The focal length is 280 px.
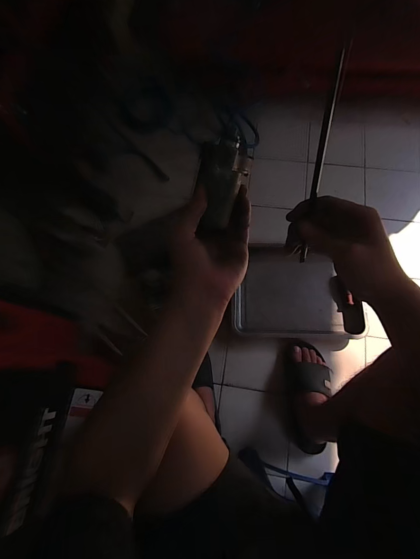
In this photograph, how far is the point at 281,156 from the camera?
3.435ft

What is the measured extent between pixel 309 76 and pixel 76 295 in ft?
3.66

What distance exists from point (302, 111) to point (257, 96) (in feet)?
0.61

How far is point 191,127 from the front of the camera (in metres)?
1.13

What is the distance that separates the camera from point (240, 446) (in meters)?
0.77

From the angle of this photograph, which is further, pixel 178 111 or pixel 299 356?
pixel 178 111

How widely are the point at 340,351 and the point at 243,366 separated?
28.6 cm

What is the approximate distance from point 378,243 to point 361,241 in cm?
1.5

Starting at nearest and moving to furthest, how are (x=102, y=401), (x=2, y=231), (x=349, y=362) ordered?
(x=102, y=401)
(x=2, y=231)
(x=349, y=362)

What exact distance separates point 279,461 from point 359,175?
940 mm

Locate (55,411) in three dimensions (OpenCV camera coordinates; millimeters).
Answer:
(-289, 248, 531)

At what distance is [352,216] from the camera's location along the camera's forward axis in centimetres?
29.5

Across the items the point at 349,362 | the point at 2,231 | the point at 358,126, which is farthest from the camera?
the point at 358,126

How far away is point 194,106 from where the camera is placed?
3.680ft

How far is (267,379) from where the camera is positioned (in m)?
0.81

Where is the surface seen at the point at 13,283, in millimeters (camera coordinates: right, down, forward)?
(-481, 9, 692)

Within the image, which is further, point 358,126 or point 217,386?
point 358,126

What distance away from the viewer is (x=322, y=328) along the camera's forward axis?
83.6 cm

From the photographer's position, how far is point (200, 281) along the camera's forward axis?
0.30 metres

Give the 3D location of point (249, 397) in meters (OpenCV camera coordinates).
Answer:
(0.113, 0.338, 0.807)

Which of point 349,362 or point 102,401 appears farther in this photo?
point 349,362

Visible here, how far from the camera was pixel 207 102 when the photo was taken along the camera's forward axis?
1.11 meters

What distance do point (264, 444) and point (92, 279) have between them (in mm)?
714
